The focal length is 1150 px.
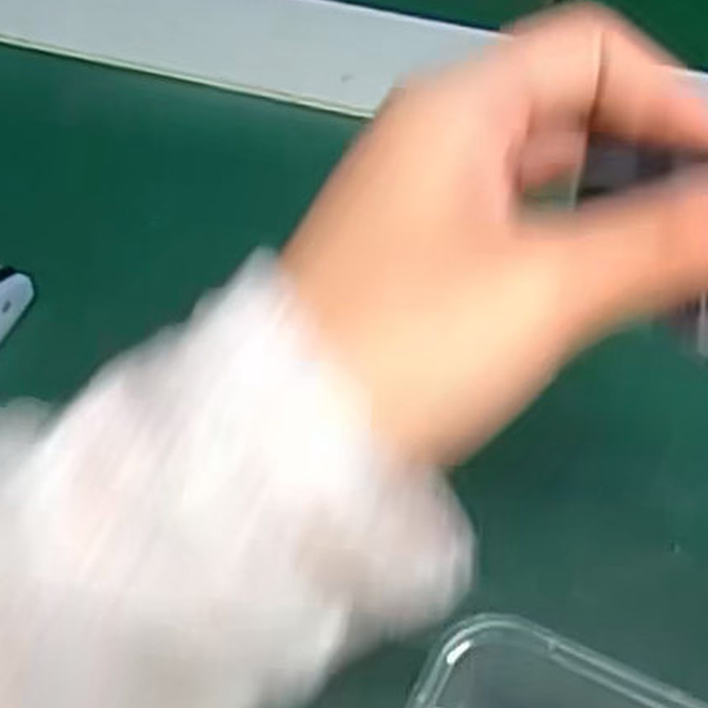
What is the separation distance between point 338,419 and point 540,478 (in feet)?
0.559

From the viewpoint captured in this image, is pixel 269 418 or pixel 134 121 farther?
pixel 134 121

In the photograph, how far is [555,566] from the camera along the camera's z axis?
12.99 inches

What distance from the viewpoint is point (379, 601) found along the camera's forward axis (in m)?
0.225

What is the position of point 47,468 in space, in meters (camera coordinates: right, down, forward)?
(-0.048, 0.018, 0.181)

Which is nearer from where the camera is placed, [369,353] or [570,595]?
[369,353]

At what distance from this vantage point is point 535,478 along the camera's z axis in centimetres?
33.7

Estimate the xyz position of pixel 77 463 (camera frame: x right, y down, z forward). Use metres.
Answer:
(-0.043, 0.017, 0.181)

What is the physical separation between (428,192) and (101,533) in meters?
0.076

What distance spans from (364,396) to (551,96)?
0.071 metres

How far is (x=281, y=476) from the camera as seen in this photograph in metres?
0.177

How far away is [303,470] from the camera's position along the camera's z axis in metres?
0.178

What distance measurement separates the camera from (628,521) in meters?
0.331

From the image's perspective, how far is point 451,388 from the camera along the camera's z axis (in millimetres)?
183

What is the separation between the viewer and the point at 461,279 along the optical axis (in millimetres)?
185

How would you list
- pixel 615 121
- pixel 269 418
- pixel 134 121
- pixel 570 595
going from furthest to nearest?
pixel 134 121, pixel 570 595, pixel 615 121, pixel 269 418

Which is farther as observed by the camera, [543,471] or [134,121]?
[134,121]

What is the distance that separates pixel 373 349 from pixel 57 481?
2.10 inches

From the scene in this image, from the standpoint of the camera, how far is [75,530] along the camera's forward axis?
0.584 ft

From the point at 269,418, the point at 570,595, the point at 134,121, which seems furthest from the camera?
the point at 134,121

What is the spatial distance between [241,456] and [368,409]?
2.1cm

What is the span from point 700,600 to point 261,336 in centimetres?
19.4

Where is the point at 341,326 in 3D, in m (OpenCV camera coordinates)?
(-0.002, -0.004, 0.181)
